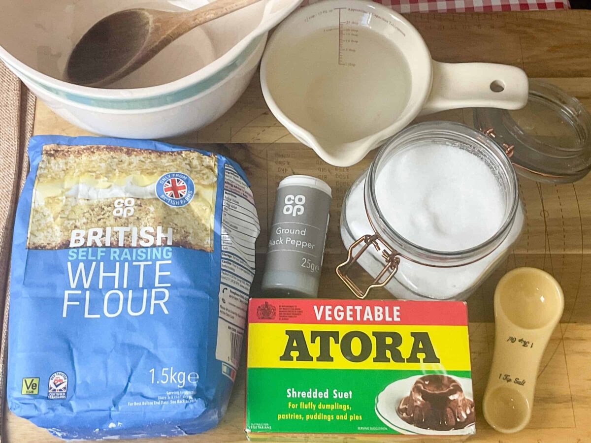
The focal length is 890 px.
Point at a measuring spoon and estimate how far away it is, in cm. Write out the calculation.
Position in the image: (520, 344)
Edge pixels: (502, 431), (535, 268)
Size in pixels = √((535 - 502)² + (431 - 268)²) = 166 px
Real size ≈ 10.0 cm
Depth = focal length · real size / size in pixels = 890 · 10.0 / 166 = 53.6 cm
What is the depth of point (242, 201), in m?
0.545
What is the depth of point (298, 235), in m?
0.535
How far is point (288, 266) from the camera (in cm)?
53.0
